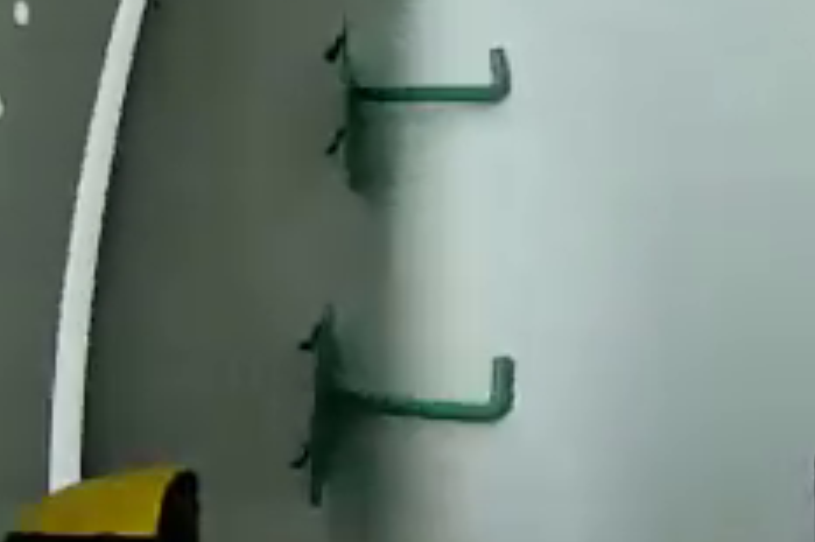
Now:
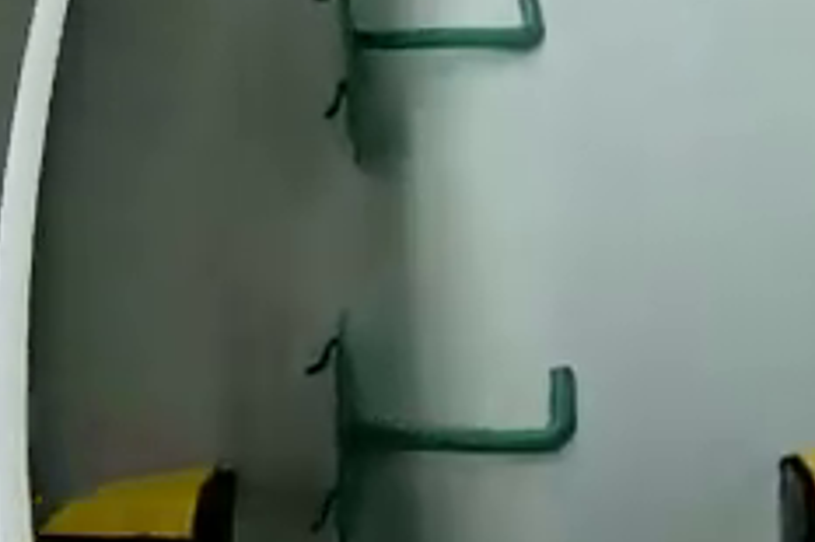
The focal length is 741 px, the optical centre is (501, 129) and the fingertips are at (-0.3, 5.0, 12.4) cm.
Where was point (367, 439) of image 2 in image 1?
[341, 403]
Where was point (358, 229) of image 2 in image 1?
[353, 245]
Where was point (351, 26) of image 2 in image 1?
[352, 83]
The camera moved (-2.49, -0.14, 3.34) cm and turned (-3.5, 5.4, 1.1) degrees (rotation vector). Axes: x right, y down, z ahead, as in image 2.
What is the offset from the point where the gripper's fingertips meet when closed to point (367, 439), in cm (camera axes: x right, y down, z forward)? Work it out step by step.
Same point in image 1: (341, 403)
Lens distortion: significant, but it mostly cancels in the depth
Corrected for the turn = (341, 403) rotated by (3.5, -5.4, -1.1) degrees = (275, 362)
Parallax in x = 275 - 367 = -92 px
Pixels from centre = 275 - 501 = -226 px
Depth = (focal length * move right - pixels from centre * move ahead) / parallax = (741 * (-2.49) - (-226) * 3.34) / (-92) = (-1845.09 - (-754.84)) / (-92) = -1090.25 / (-92) = 11.9 cm
Right of the camera: about -2.3 cm
Down from the camera: about 5.4 cm
Offset = (right, down, depth) - fingertips = (-2.3, 5.4, 11.9) - (-0.3, 5.0, 12.4) = (-2.0, 0.4, -0.5) cm
Between the fingers? maybe
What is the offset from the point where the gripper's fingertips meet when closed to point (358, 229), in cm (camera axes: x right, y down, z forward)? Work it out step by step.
Same point in image 1: (353, 245)
Lens distortion: small
Corrected for the turn = (353, 245) rotated by (3.5, -5.4, -1.1) degrees = (282, 205)
Parallax in x = 282 - 358 = -76 px
Pixels from centre = 282 - 501 = -219 px
Depth = (focal length * move right - pixels from centre * move ahead) / parallax = (741 * (-2.49) - (-219) * 3.34) / (-76) = (-1845.09 - (-731.46)) / (-76) = -1113.63 / (-76) = 14.7 cm
Right of the camera = (x - centre x) * depth / focal length = (358 - 501) * 14.7 / 741 = -2.8 cm
Down from the camera = (y - centre y) * depth / focal length = (229 - 129) * 14.7 / 741 = 2.0 cm
Offset = (right, down, depth) - fingertips = (-2.8, 2.0, 14.7) - (-0.3, 5.0, 12.4) = (-2.5, -3.0, 2.3) cm
Between the fingers? no
